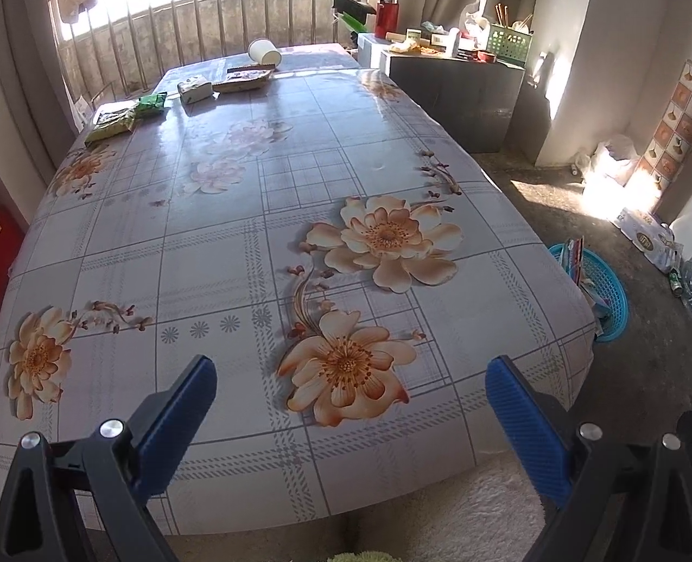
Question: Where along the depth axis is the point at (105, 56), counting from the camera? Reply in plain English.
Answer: The camera is 52.6 inches from the point at (105, 56).

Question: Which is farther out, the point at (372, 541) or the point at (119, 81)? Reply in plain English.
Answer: It would be the point at (119, 81).

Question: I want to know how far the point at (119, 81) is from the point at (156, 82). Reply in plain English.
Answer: They're about 11.0 inches apart.

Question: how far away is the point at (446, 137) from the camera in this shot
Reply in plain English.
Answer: Around 15.4 inches.

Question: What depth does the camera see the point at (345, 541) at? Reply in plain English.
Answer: 7.6 inches.

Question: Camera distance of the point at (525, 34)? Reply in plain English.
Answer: About 32.1 inches.

